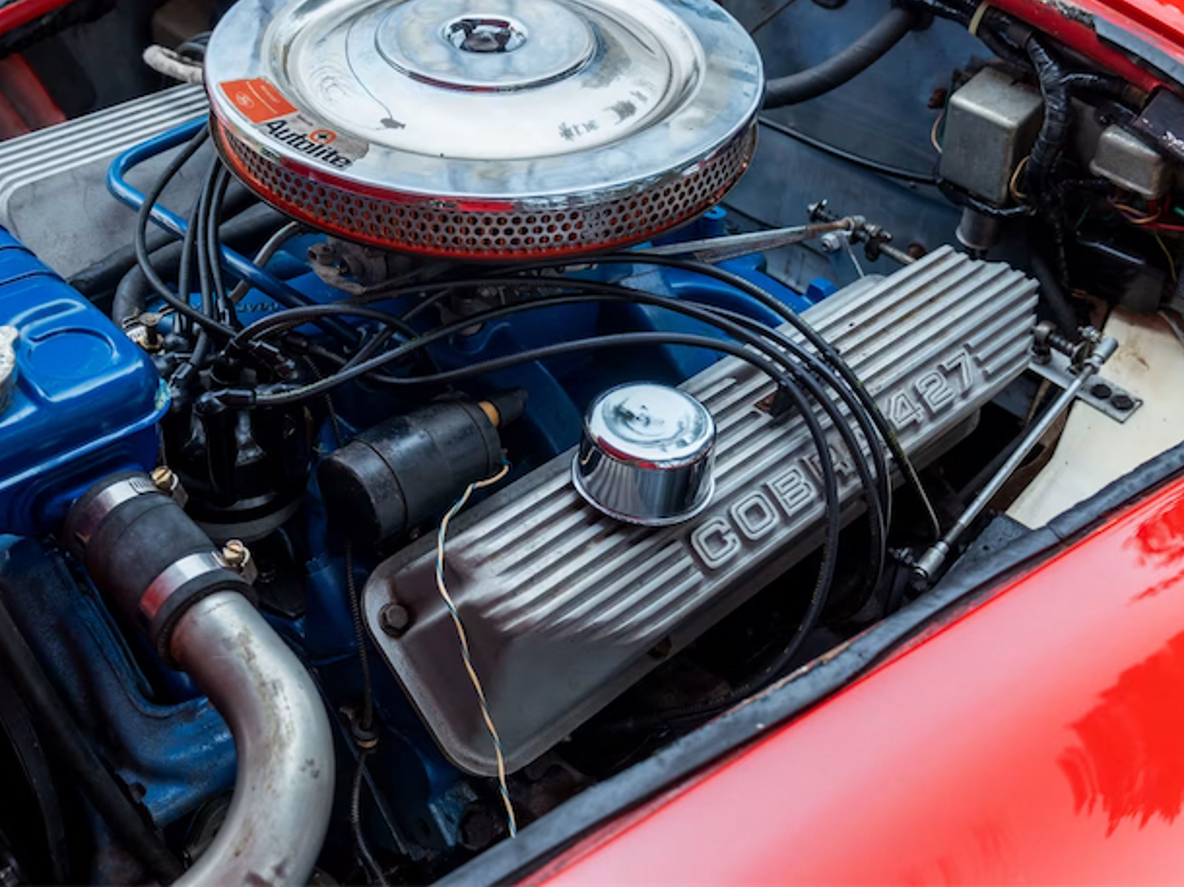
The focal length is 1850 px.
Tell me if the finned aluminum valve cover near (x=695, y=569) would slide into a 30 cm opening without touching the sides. yes
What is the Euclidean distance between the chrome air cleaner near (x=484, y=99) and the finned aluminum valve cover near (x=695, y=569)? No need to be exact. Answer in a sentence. In the real scene, the chrome air cleaner near (x=484, y=99) and the finned aluminum valve cover near (x=695, y=569) are separated by 32 cm, point to point.
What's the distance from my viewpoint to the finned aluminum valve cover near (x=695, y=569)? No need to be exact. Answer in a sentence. Along the camera's viewing axis, the finned aluminum valve cover near (x=695, y=569) is 114 cm out.
